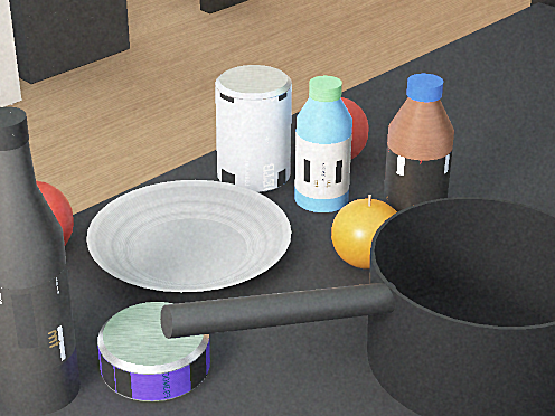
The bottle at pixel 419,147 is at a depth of 89.8 cm.
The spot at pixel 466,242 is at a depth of 86.5 cm.
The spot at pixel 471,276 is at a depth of 88.2 cm.
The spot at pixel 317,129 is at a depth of 95.9 cm.
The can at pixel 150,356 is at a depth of 76.6 cm.
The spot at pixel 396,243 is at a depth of 83.7 cm.
